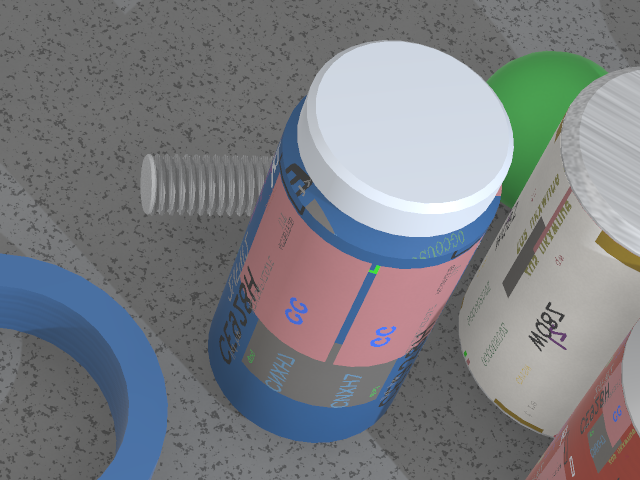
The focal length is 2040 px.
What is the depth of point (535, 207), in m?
0.60
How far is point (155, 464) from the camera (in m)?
0.59
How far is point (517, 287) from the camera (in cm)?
62.0
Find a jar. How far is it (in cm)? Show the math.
Position in the image: (358, 238)
Edges: (260, 193), (453, 290)
Apparent size = √((453 - 260)² + (290 - 193)²) = 216 px
Real size ≈ 6.1 cm
Depth = focal length × real size / apparent size = 2040 × 6.1 / 216 = 57.6 cm
